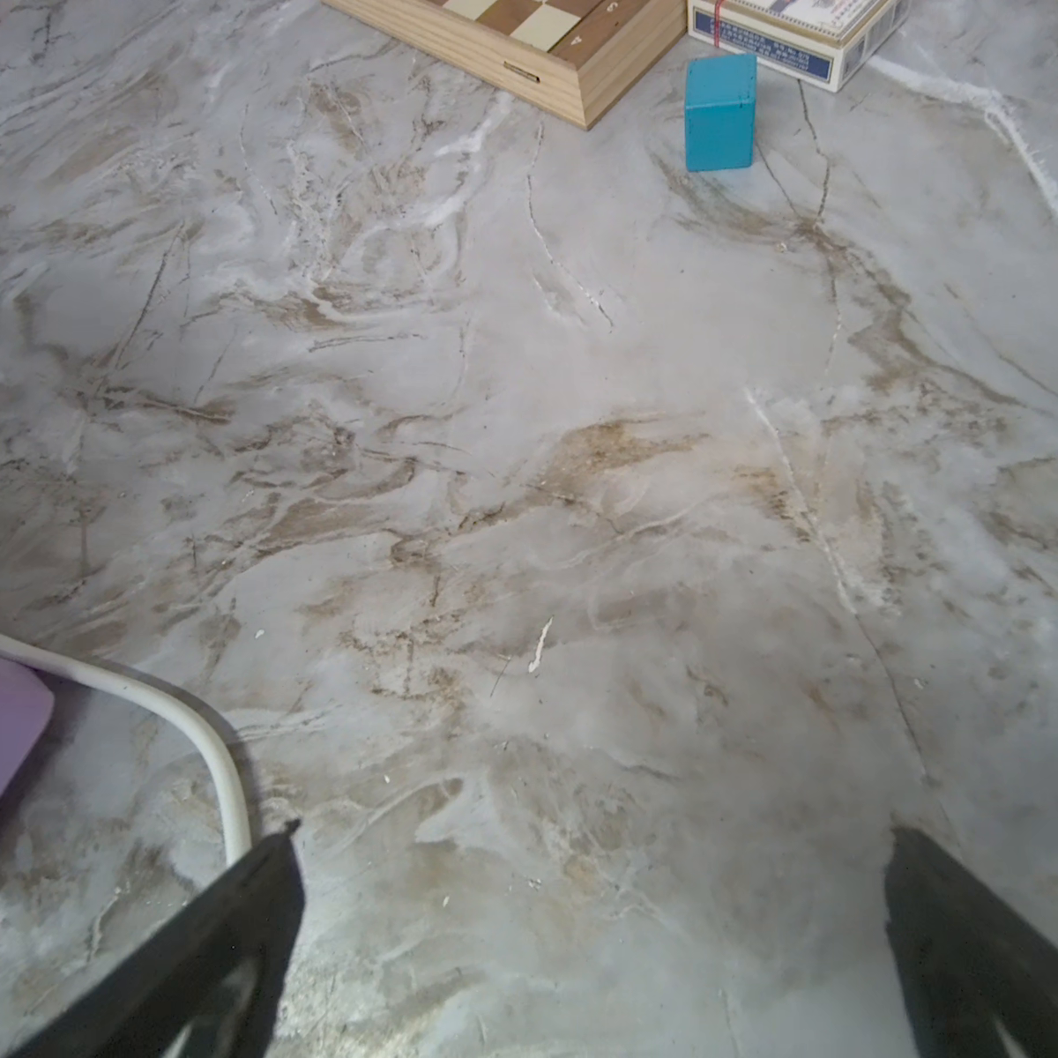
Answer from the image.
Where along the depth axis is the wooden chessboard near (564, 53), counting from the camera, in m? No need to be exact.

Depth: 0.27 m.

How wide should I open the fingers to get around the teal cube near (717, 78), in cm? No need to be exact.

Around 3 cm, I'd say.

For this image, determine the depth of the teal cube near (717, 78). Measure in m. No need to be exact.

It's about 0.25 m away.

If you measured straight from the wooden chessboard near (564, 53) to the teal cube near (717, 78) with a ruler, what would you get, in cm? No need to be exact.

My estimate is 7 cm.

